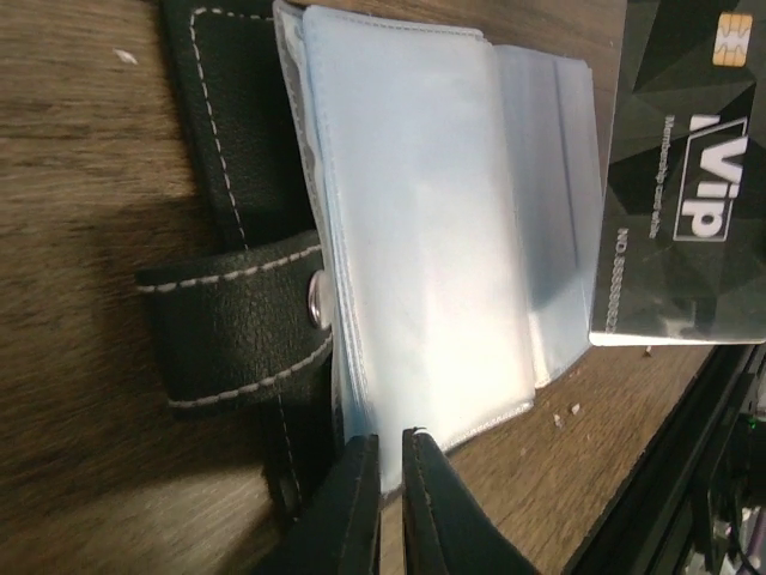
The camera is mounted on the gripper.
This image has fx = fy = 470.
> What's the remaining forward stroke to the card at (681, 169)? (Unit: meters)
0.046
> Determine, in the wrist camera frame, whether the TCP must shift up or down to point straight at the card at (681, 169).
up
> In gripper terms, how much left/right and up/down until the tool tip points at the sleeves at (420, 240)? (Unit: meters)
right: 0.006 and up: 0.040
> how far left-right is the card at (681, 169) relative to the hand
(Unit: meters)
right: 0.073
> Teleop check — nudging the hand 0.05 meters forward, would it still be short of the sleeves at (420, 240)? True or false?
False
